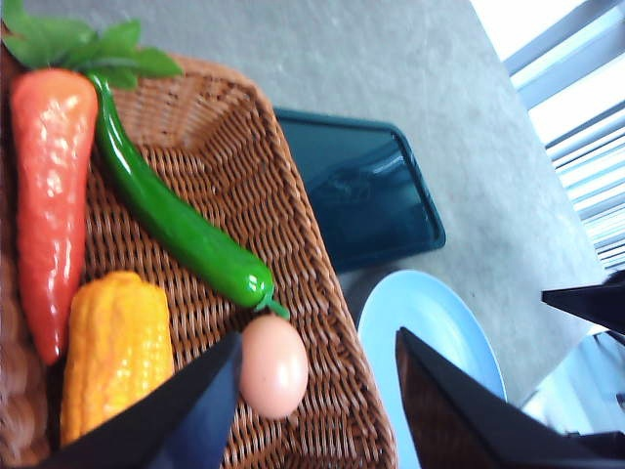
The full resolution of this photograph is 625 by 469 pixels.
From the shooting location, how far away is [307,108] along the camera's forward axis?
17.96 inches

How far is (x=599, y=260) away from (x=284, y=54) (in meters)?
0.766

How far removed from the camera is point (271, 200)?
31.1cm

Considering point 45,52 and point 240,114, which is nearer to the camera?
point 45,52

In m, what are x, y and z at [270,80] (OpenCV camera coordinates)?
(-0.054, -0.150, 0.435)

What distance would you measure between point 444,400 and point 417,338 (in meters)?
0.033

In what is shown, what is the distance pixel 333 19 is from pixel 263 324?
0.446 m

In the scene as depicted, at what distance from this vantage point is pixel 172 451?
0.255ft

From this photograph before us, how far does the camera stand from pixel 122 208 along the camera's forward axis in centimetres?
27.1

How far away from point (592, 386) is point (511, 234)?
245 millimetres

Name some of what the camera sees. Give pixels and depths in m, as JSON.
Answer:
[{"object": "small pinkish-brown egg", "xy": [273, 367], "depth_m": 0.254}, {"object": "dark brown wicker basket", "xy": [322, 292], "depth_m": 0.294}]

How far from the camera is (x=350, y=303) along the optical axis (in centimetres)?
38.8

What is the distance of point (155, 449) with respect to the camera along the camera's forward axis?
0.072m

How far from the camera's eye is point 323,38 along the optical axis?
0.532m

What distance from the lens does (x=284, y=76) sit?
1.487 feet

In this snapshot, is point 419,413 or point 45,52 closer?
point 419,413

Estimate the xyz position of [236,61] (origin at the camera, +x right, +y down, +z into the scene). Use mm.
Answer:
(-82, -161, 414)

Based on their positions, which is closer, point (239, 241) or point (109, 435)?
point (109, 435)
